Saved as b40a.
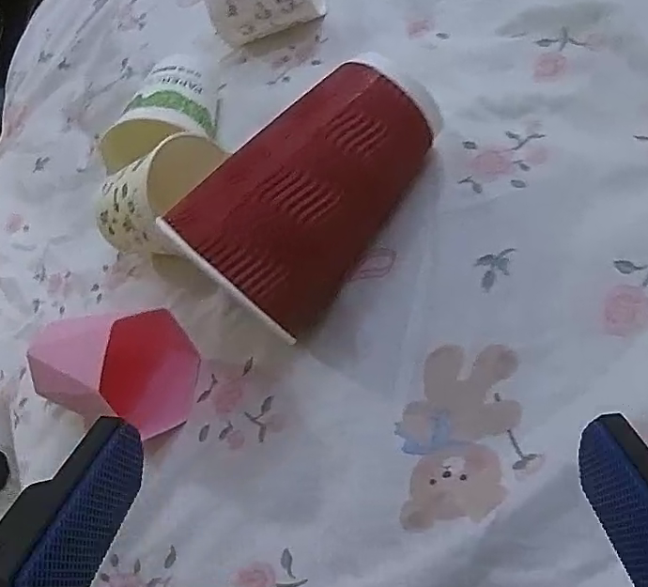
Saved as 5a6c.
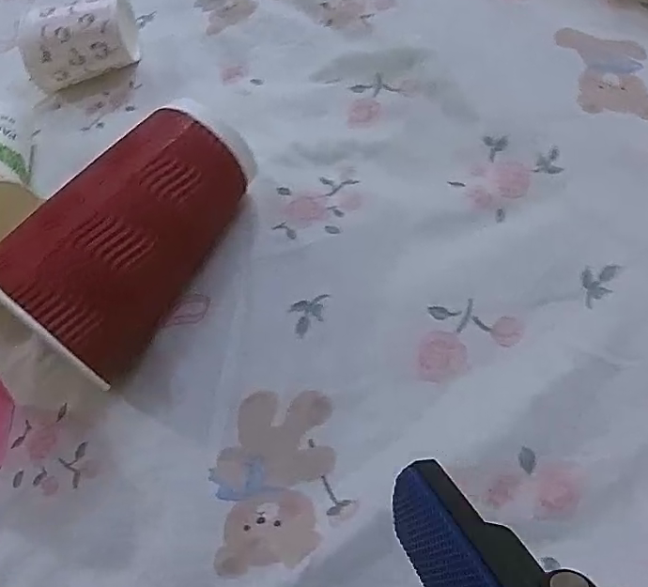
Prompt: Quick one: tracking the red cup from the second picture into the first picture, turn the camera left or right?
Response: right

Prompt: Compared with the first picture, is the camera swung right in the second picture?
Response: yes

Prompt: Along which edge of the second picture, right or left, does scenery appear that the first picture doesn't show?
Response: right

